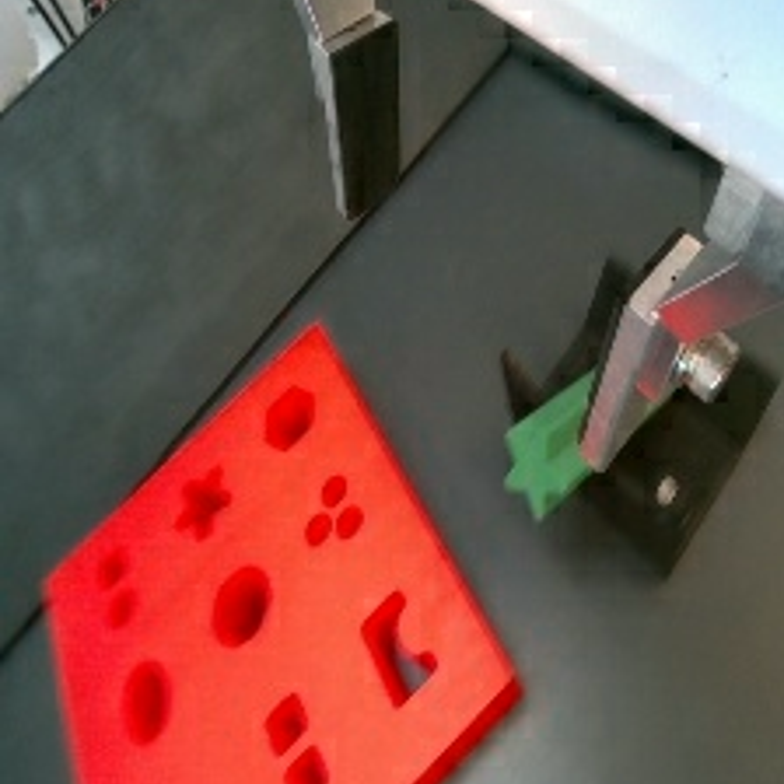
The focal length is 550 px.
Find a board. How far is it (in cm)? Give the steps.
Position in the image: (260, 638)
Endpoints: (70, 741), (436, 534)
Size in pixels = √((436 − 70)² + (741 − 534)²) = 420 px
Real size ≈ 23.9 cm
Depth = focal length × real size ÷ size in pixels = 550 × 23.9 ÷ 420 = 31.3 cm
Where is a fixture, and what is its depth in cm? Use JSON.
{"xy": [691, 488], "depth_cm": 33.2}
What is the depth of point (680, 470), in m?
0.337
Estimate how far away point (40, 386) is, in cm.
40.9
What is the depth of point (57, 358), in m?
0.412
